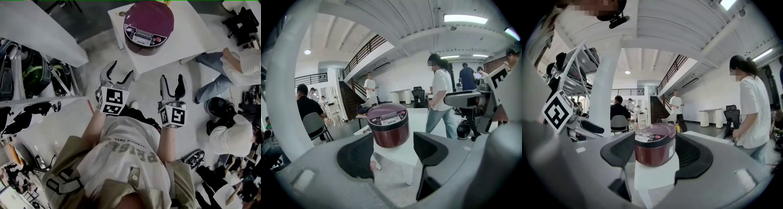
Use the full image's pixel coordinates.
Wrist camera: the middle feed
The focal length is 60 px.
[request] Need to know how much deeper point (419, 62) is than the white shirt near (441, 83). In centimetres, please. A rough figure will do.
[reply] Depth difference is 192 cm.
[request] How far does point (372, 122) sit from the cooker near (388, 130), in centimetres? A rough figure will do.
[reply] Around 8 cm, point to point.
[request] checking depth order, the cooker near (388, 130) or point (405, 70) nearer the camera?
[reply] It's the cooker near (388, 130).
